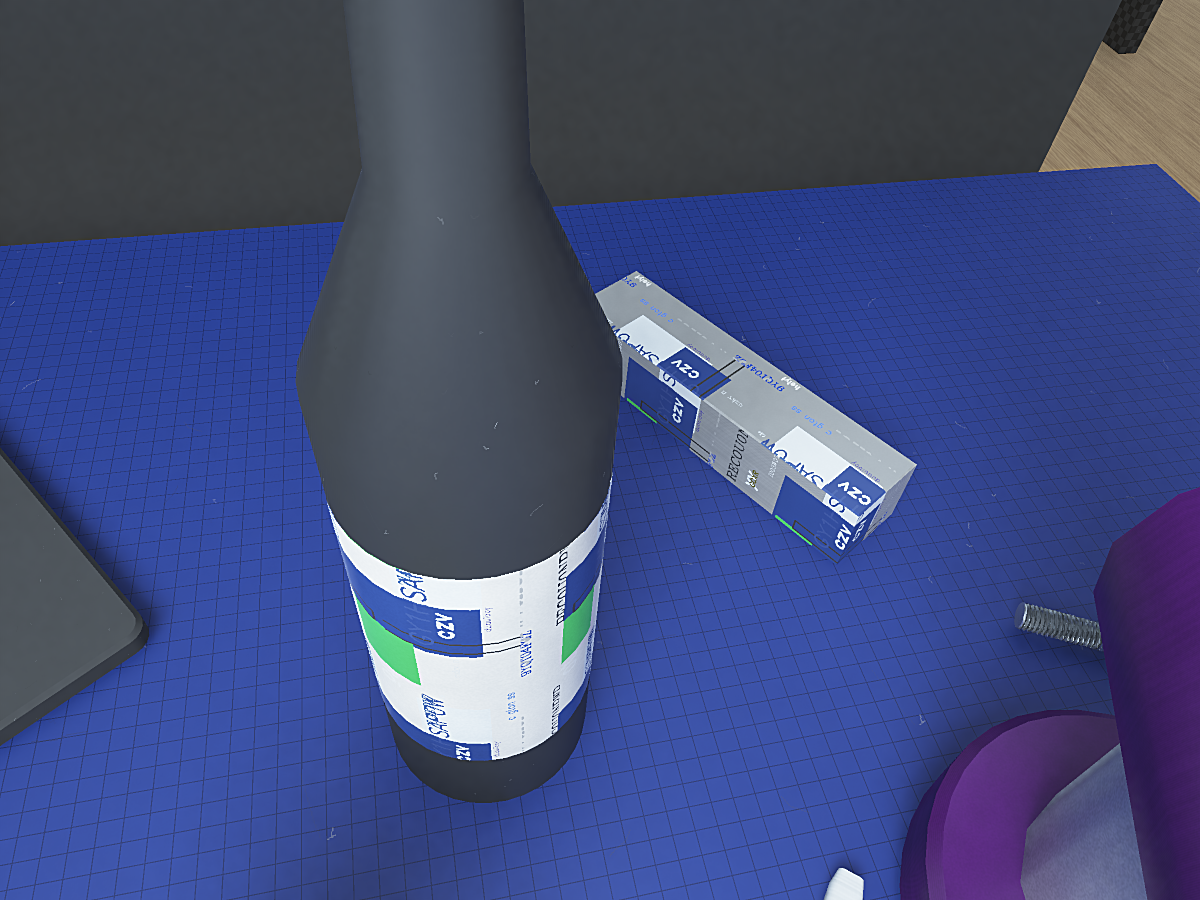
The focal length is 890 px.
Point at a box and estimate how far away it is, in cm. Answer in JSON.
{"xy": [753, 420], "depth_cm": 40.7}
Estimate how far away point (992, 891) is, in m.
0.282
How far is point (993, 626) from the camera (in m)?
0.387
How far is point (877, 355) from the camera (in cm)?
49.9
